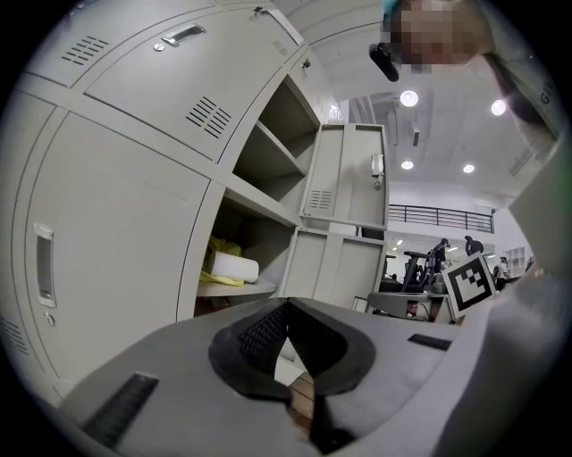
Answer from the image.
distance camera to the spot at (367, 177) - 379 millimeters
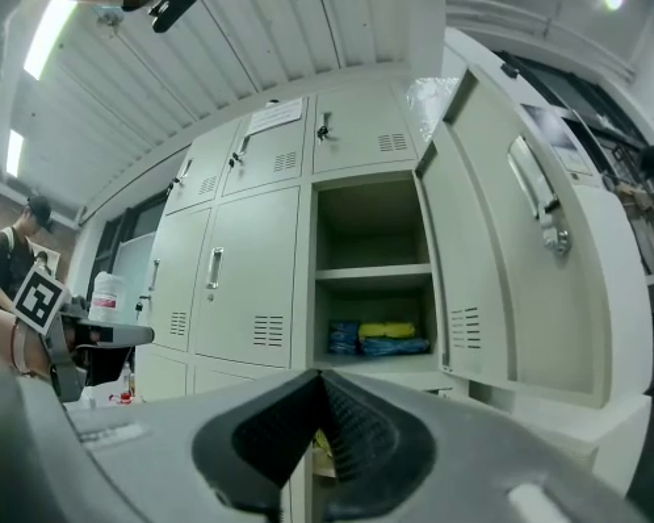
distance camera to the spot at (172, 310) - 467 millimeters
